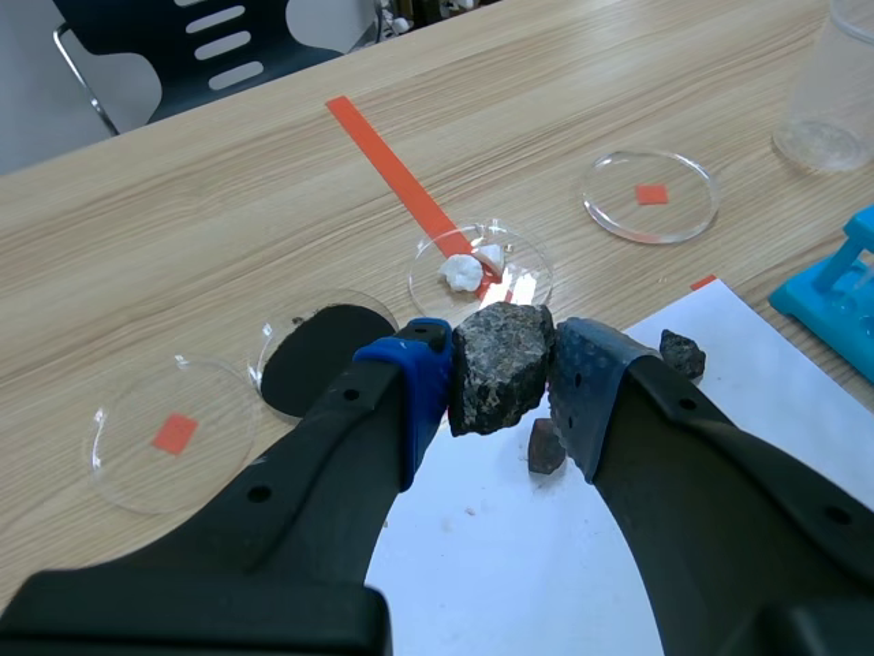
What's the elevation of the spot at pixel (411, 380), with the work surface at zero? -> 156 millimetres
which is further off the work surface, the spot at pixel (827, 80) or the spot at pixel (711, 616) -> the spot at pixel (711, 616)
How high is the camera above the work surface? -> 257 millimetres
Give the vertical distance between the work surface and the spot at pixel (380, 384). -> 165 millimetres
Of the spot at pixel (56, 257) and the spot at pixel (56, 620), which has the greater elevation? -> the spot at pixel (56, 620)
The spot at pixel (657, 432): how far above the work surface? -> 163 millimetres
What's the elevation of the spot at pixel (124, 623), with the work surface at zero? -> 205 millimetres
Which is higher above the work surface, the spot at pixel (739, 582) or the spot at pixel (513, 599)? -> the spot at pixel (739, 582)
